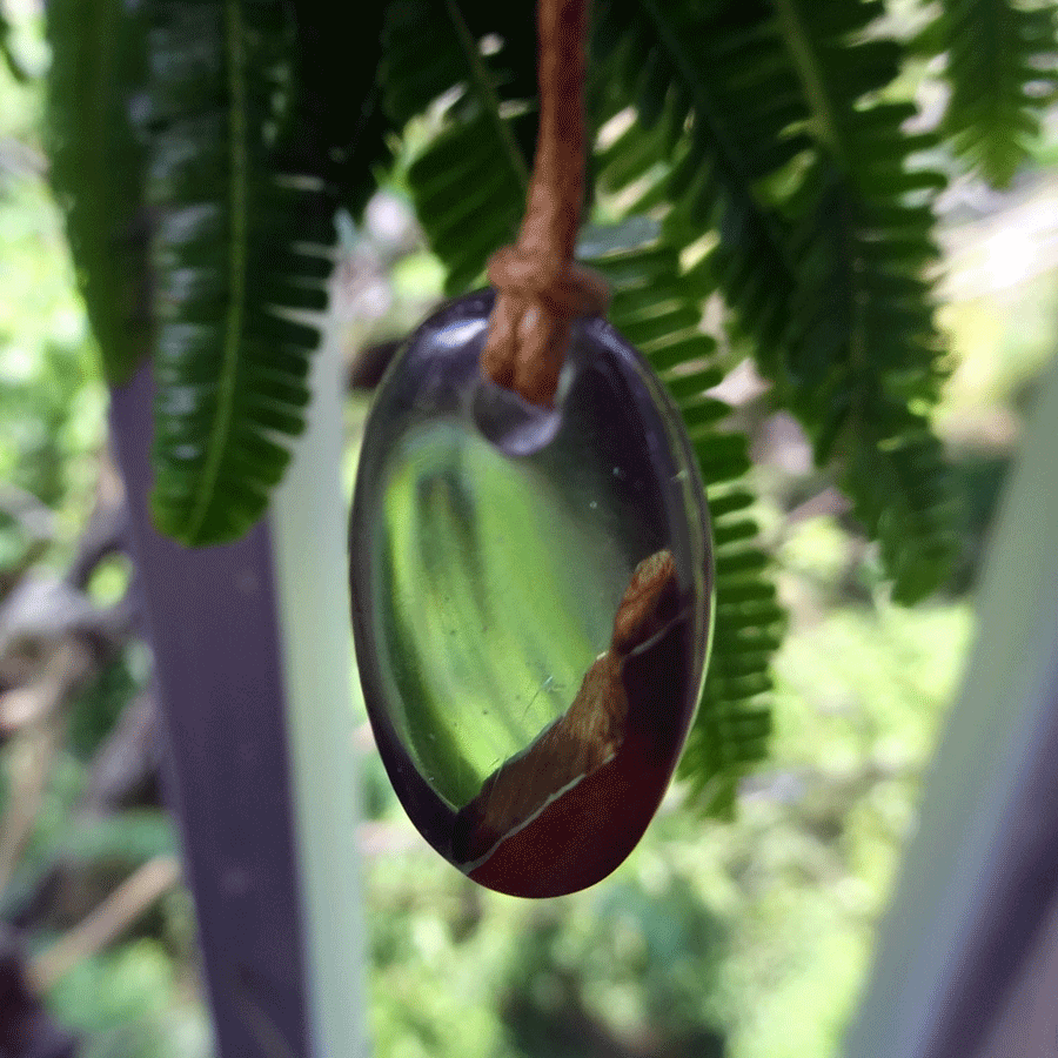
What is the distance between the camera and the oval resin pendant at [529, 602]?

around 71 millimeters

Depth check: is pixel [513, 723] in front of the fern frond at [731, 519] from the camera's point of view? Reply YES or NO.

YES

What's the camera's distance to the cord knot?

around 69 millimeters

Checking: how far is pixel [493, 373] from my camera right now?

around 70 millimeters

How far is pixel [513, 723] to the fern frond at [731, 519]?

around 46 millimeters

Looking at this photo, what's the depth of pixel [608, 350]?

around 72 millimeters

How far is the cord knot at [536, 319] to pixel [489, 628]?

around 19 millimeters

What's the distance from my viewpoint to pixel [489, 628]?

around 71 millimeters

